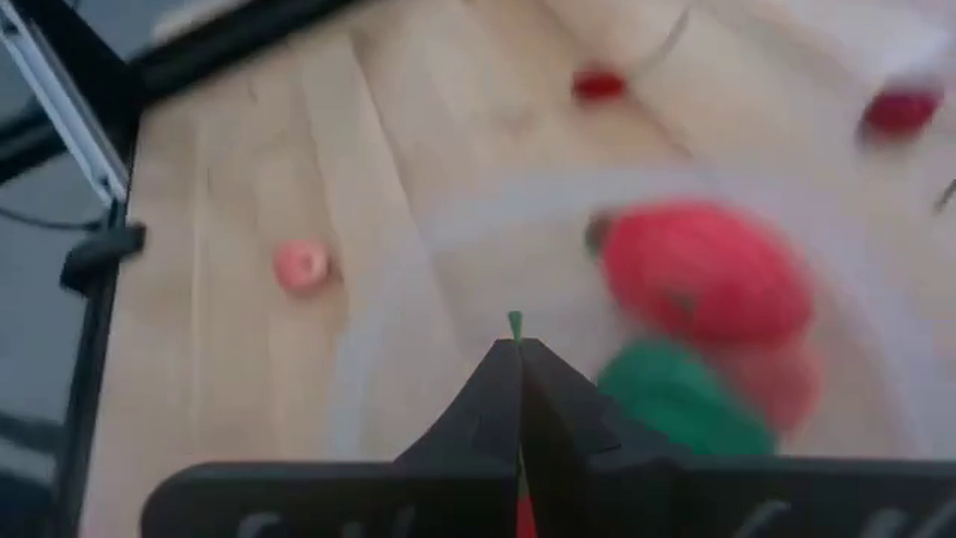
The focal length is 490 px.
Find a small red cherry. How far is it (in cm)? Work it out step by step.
Pixel: (599, 84)
Endpoints: (572, 84), (626, 84)
Span in the image = 626 - 572 = 54 px
Real span ≈ 2.9 cm
Distance = focal length * real span / span in the image = 490 * 2.9 / 54 = 26.3 cm
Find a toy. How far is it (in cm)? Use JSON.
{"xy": [705, 277], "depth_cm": 14.3}
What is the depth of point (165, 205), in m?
0.34
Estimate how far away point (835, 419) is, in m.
0.16
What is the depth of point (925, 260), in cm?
17.5
